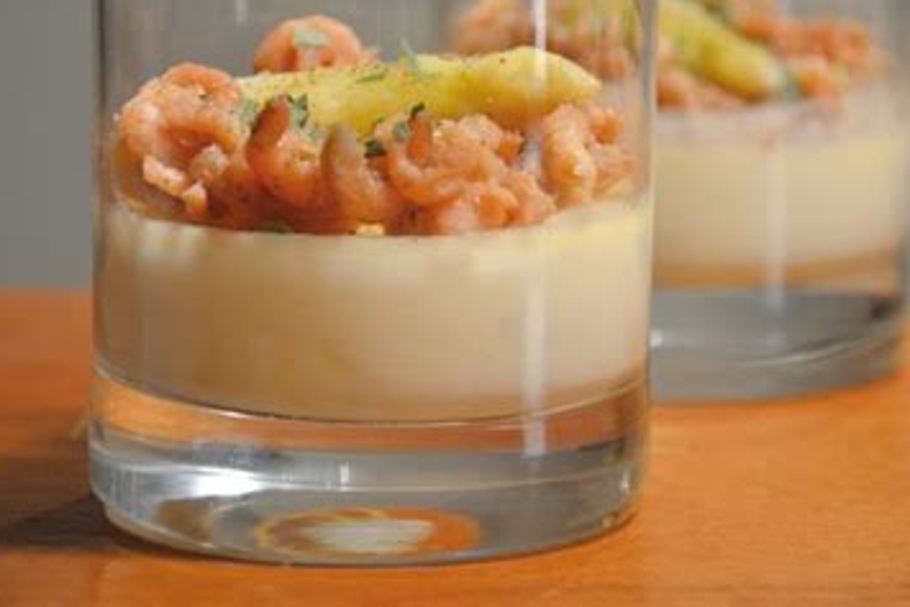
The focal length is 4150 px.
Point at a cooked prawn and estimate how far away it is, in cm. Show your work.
Location: (183, 129)
Opposite edges: (165, 193), (198, 65)
Size in pixels = √((198 − 165)² + (193 − 65)²) = 132 px
Actual size ≈ 1.8 cm
Distance from the camera = focal length × actual size / size in pixels = 4150 × 1.8 / 132 = 56.6 cm
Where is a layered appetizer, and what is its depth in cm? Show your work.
Location: (375, 231)
Opposite edges: (103, 226), (647, 236)
Size in pixels = √((647 − 103)² + (236 − 226)²) = 544 px
Actual size ≈ 7.3 cm
Distance from the camera = focal length × actual size / size in pixels = 4150 × 7.3 / 544 = 55.7 cm
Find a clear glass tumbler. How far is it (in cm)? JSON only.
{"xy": [367, 206], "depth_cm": 54.7}
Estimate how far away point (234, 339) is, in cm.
55.9
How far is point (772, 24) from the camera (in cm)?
69.1
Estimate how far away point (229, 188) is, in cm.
55.2
